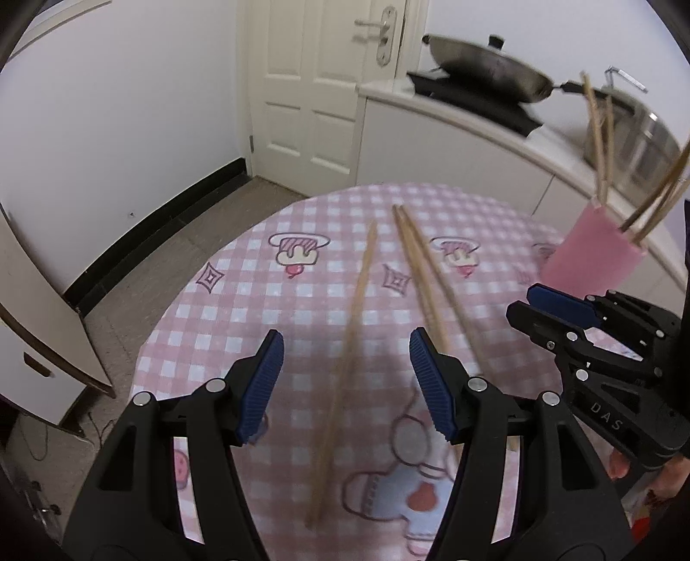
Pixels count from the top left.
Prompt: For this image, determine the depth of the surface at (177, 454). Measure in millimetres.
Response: Approximately 106 mm.

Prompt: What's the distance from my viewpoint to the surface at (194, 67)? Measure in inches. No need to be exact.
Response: The camera is 34 in from the surface at (194, 67).

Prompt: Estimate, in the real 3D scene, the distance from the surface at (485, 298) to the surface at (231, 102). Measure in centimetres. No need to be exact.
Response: I get 154 cm.

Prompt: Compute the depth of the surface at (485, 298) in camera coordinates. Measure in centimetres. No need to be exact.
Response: Maybe 21 cm.

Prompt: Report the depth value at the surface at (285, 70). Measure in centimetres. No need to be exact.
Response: That's 96 cm.

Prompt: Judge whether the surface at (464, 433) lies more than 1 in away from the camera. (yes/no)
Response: Yes.

